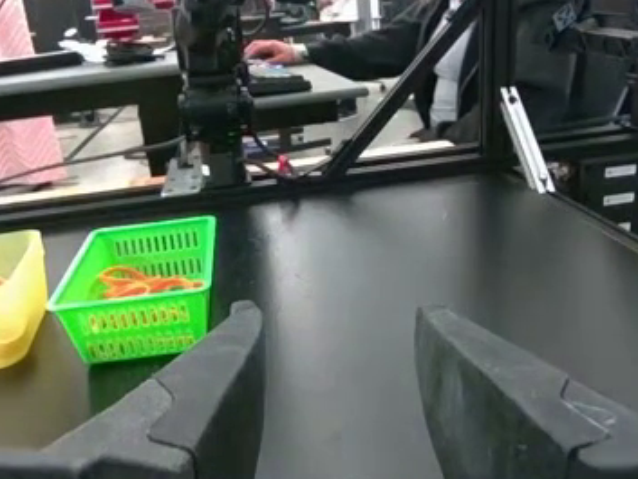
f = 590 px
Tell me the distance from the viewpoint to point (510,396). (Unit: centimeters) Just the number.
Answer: 7.2
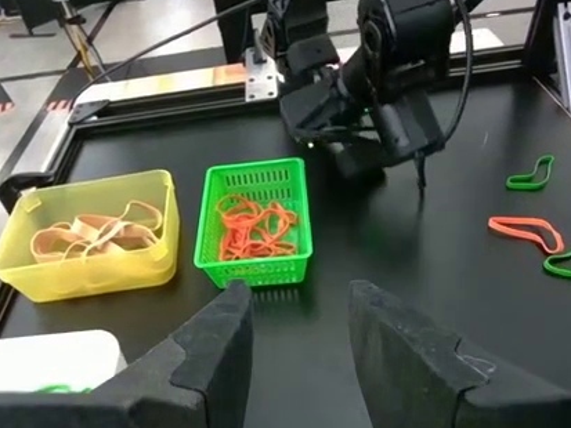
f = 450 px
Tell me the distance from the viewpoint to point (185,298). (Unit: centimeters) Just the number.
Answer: 46.6
